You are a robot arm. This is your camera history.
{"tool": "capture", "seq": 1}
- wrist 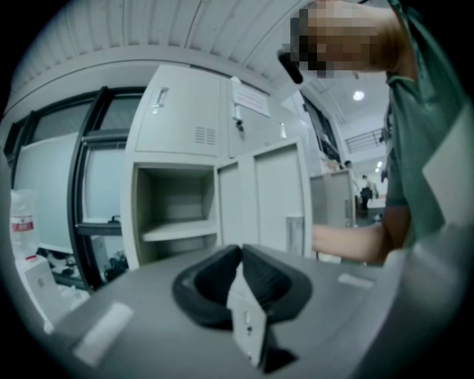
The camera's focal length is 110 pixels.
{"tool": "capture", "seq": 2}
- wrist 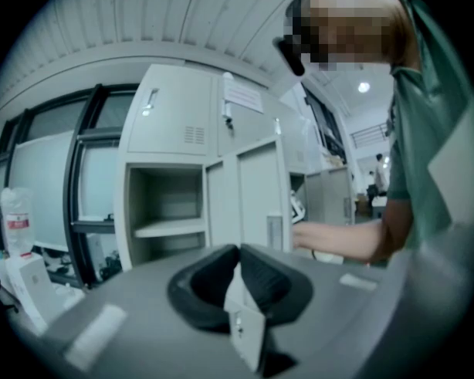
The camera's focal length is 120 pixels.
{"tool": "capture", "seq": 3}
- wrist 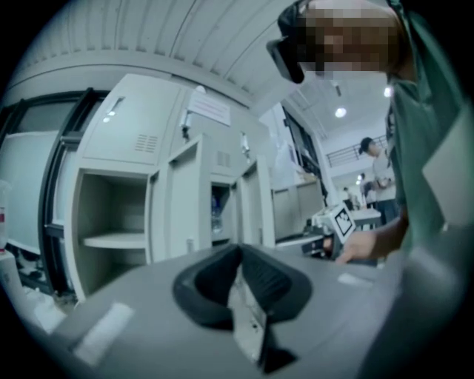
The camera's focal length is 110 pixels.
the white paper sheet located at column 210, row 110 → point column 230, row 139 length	7 in
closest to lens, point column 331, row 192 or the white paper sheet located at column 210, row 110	the white paper sheet located at column 210, row 110
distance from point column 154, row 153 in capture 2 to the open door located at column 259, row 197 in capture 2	12 in
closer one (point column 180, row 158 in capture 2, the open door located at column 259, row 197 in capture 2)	the open door located at column 259, row 197 in capture 2
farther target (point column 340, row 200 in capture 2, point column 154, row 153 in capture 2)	point column 340, row 200 in capture 2
